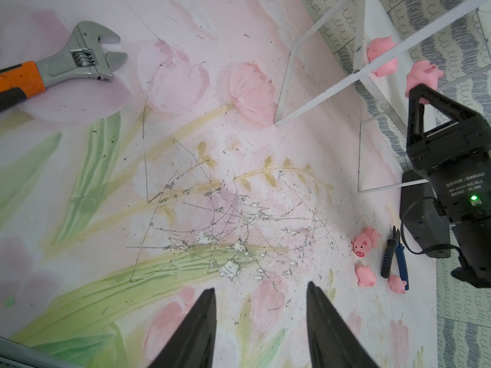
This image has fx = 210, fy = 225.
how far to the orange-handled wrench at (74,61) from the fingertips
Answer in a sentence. The orange-handled wrench at (74,61) lies roughly 270 mm from the fingertips.
